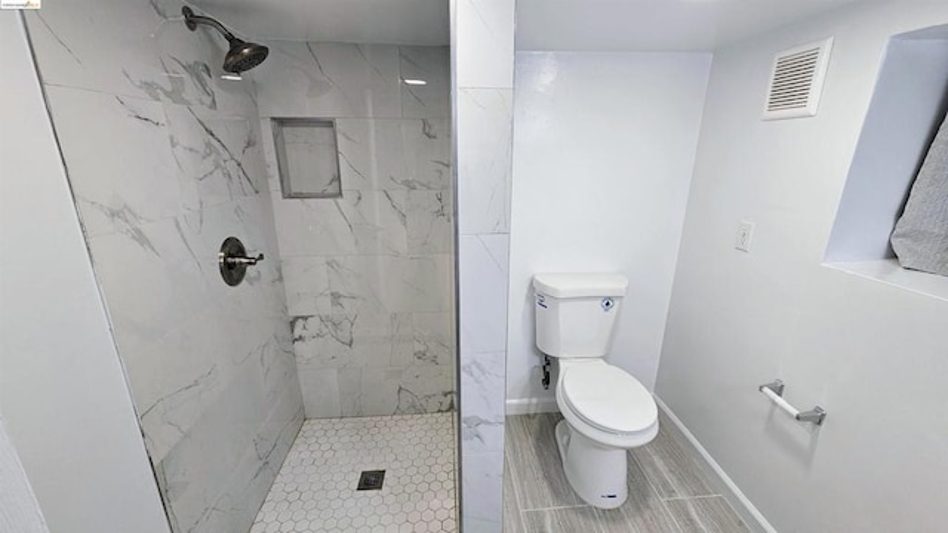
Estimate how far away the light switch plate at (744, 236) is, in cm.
149.3
